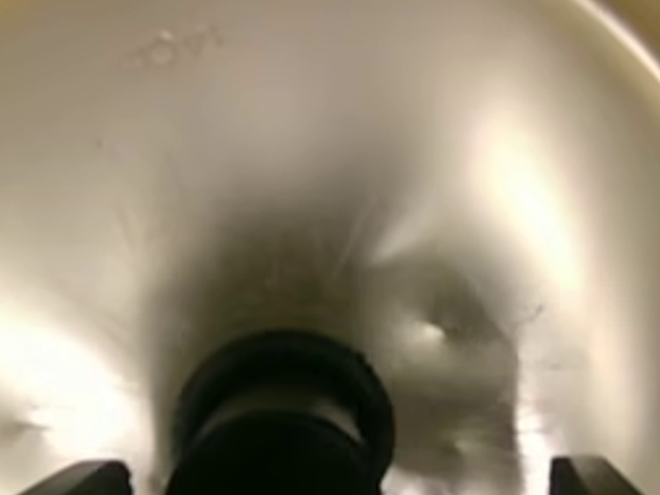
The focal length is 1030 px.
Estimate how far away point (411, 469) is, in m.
0.139
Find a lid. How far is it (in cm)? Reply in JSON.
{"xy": [385, 109], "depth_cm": 13.3}
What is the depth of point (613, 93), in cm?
13.6
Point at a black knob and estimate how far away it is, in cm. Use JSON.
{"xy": [280, 477], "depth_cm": 10.7}
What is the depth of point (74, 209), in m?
0.131
